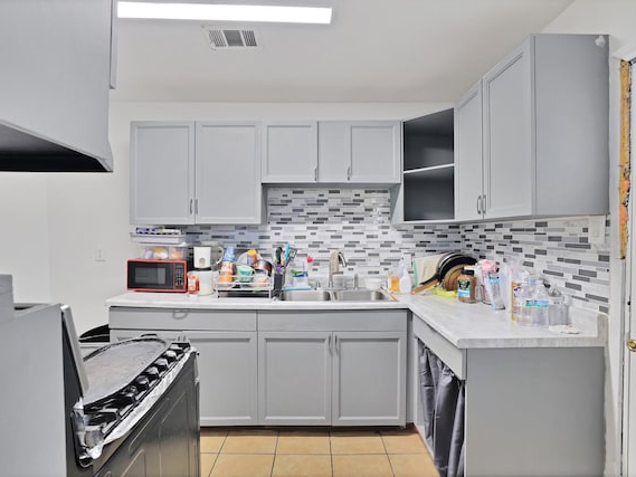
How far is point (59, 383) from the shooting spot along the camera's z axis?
0.51 m

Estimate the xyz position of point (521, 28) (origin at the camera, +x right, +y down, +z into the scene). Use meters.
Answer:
(1.10, -1.13, 2.16)

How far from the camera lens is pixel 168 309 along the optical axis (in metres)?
2.64

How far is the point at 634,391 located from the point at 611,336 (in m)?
0.22

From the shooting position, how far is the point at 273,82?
2.85 meters

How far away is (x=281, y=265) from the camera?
2.99 metres

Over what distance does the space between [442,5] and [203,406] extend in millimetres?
2714

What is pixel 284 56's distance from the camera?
8.07ft

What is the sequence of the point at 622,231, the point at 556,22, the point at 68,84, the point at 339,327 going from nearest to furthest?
the point at 68,84 < the point at 622,231 < the point at 556,22 < the point at 339,327

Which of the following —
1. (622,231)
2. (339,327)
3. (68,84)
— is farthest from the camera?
(339,327)

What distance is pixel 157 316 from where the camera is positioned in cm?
264

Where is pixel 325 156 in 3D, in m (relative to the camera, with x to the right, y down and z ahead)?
(0.06, -0.61, 3.00)

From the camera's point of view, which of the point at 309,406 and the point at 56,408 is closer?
the point at 56,408

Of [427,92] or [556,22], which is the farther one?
[427,92]

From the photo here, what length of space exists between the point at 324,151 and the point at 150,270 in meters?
1.57

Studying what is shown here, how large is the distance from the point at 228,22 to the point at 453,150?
5.72 feet

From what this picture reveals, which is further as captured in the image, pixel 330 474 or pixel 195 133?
pixel 195 133

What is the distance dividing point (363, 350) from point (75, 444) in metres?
2.05

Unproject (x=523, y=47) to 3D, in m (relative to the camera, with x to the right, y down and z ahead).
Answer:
(0.92, -0.86, 1.79)

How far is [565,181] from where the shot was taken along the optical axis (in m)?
1.75

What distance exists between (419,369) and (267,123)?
6.61 ft

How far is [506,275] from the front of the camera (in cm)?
232

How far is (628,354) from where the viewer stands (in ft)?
5.37
